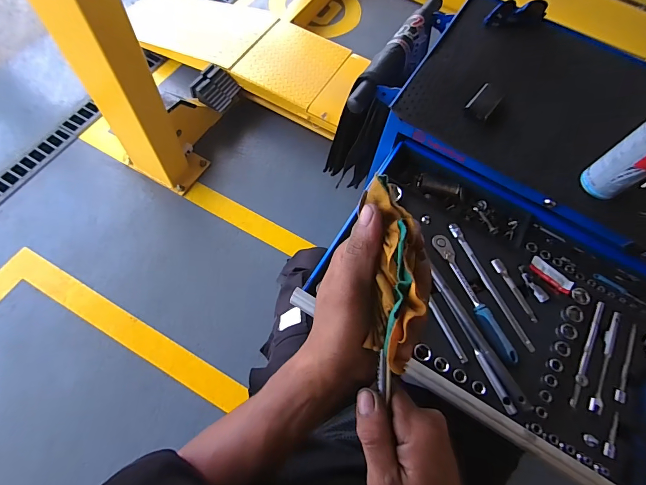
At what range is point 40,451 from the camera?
1.206 m

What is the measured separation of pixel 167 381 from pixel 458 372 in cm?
113.6

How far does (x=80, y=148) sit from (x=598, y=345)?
2.094m

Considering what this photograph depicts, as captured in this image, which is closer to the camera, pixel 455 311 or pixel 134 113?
pixel 455 311

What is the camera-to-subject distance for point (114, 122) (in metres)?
1.400

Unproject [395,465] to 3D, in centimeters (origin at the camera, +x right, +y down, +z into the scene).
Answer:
(5.4, 16.5, 26.2)

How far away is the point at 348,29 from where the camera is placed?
2452 mm

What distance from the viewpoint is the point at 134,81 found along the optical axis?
120.0 cm

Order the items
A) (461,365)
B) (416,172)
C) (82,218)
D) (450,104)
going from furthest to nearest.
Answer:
(82,218), (416,172), (450,104), (461,365)

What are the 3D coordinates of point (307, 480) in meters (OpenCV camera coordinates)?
(-0.016, 0.242, 0.360)

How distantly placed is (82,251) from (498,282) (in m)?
1.587

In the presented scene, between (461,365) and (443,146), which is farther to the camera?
(443,146)

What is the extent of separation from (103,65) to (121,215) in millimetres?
697

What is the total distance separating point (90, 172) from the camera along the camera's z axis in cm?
167.9

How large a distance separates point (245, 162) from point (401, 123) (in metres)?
1.207

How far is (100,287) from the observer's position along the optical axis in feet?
4.698

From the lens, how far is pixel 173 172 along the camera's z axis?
158.4 cm

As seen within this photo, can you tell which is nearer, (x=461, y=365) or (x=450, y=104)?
(x=461, y=365)

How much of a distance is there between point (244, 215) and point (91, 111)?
3.424ft

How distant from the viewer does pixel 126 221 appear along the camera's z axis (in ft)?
5.203

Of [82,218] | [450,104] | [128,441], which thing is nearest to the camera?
[450,104]

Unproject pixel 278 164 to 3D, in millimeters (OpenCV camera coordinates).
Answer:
(-221, -386, 1750)

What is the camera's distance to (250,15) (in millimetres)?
2045
